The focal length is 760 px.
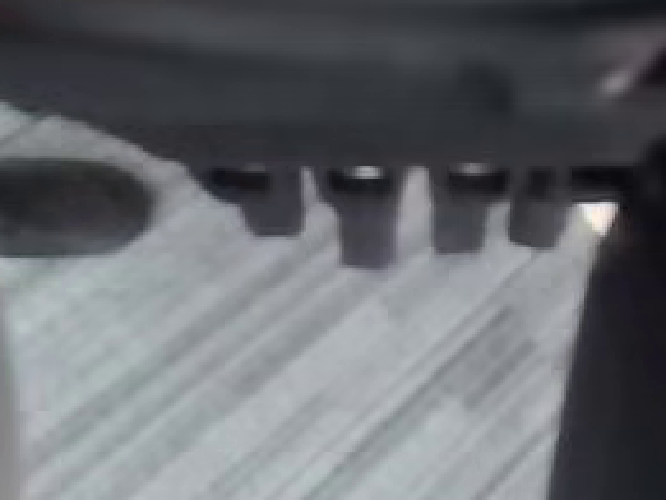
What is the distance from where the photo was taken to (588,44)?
0.048 m

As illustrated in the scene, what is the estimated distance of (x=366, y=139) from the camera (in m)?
0.061

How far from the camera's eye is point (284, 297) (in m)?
0.623

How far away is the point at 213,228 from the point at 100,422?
0.166 meters

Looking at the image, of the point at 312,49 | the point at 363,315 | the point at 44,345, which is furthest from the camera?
the point at 363,315

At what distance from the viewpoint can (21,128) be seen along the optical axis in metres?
0.584

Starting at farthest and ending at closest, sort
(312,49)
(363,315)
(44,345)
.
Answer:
(363,315) → (44,345) → (312,49)

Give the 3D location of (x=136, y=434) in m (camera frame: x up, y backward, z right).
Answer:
(-0.140, -0.578, -0.144)

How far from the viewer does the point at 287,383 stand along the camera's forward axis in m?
0.614

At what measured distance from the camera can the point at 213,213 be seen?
0.616m

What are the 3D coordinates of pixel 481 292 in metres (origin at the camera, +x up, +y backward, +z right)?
(-0.040, -0.675, 0.135)

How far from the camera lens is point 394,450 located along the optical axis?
0.633 m

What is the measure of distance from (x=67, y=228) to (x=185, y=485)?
0.684 feet

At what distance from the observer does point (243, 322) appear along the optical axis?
61.1 cm

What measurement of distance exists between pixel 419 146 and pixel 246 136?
0.046ft

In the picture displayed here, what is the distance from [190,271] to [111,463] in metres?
0.152

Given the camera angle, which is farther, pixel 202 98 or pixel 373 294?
pixel 373 294

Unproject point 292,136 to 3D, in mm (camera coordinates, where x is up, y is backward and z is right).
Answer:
(9, -63, -3)

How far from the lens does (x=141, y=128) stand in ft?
0.226

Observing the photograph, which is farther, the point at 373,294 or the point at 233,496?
the point at 373,294

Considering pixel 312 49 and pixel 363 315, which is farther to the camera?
pixel 363 315

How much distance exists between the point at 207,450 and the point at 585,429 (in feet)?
1.859

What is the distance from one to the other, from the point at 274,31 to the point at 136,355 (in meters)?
0.563
